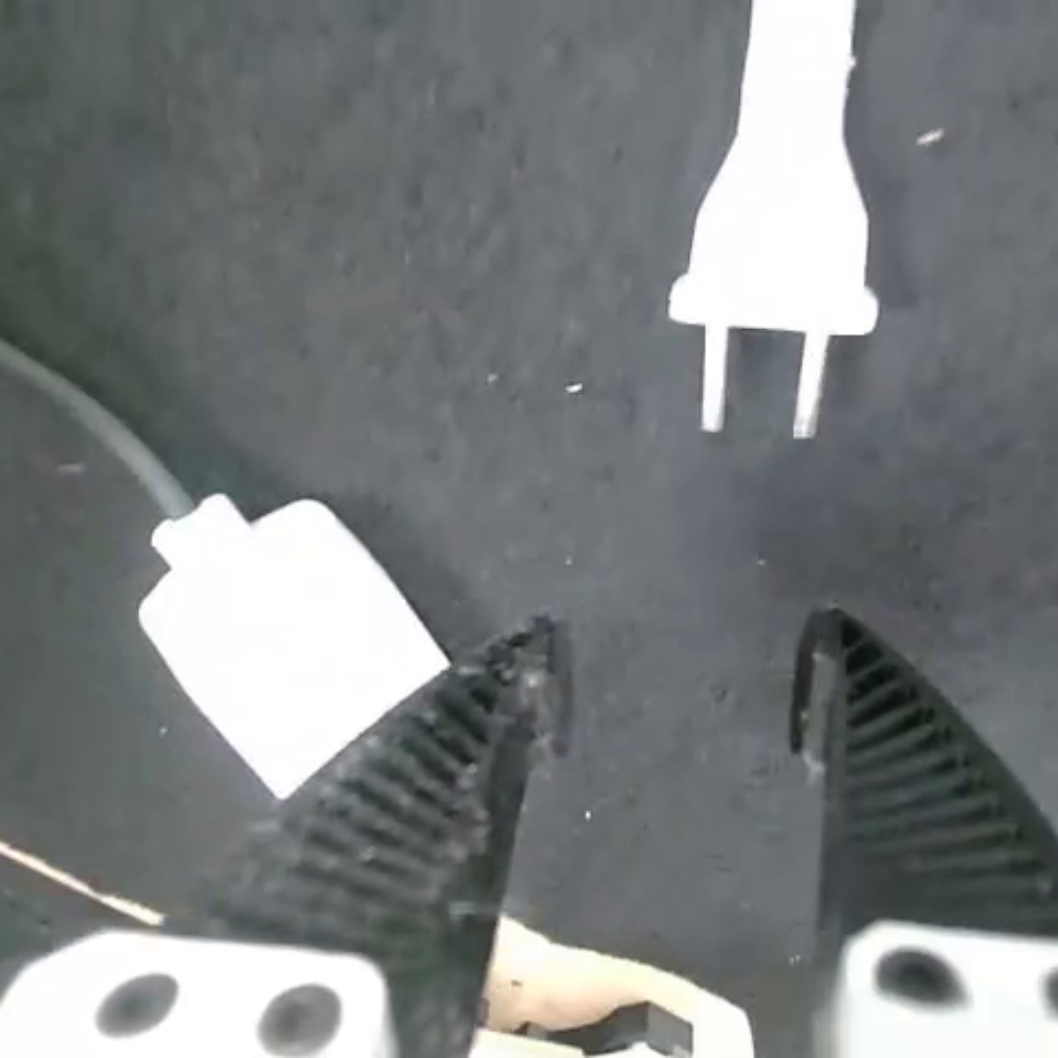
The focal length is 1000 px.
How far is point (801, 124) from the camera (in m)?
0.117
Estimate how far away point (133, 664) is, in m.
0.166
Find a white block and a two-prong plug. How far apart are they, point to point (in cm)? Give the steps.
White block: pixel (289, 640), depth ≈ 14.7 cm
Two-prong plug: pixel (783, 221), depth ≈ 12.1 cm
Offset across the image ≈ 8.7 cm
Depth offset = 14.7 - 12.1 = 2.6 cm
Total distance = √(offset across the image² + depth offset²) = √(8.7² + 2.6²) = 9.1 cm
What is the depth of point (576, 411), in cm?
13.9
